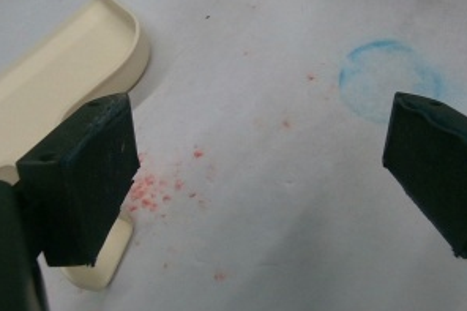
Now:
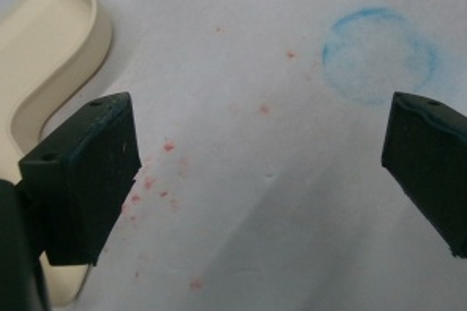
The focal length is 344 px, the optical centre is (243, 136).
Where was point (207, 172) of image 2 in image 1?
[233, 177]
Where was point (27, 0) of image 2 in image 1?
[74, 22]
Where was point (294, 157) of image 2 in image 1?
[312, 166]
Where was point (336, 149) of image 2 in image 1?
[351, 160]
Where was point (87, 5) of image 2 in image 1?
[129, 28]
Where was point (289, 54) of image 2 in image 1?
[309, 77]
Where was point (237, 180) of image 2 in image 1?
[260, 185]
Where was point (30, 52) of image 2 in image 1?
[74, 67]
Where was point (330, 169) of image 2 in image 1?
[345, 178]
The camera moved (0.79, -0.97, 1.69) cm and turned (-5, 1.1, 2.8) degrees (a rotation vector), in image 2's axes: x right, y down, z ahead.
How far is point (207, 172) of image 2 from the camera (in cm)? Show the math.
Same point in image 1: (233, 177)
Lens distortion: small
Corrected for the turn = (233, 177) rotated by (5, -1.1, -2.8) degrees = (228, 147)
Disparity in y = 147 - 172 = -25 px
Pixels from centre = 147 - 136 = 11 px
Depth = (focal length · move down - pixels from centre · move ahead) / disparity = (344 · (-0.97) - 11 · 1.69) / (-25) = (-333.68 - 18.59) / (-25) = -352.27 / (-25) = 14.1 cm
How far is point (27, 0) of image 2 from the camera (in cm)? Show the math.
Same point in image 1: (74, 22)
Lens distortion: small
Corrected for the turn = (74, 22) rotated by (5, -1.1, -2.8) degrees = (54, -5)
Disparity in x = 54 - 27 = 27 px
Pixels from centre = 54 - 243 = -189 px
Depth = (focal length · move right - pixels from centre · move ahead) / disparity = (344 · 0.79 - (-189) · 1.69) / 27 = (271.76 - (-319.41)) / 27 = 591.17 / 27 = 21.9 cm
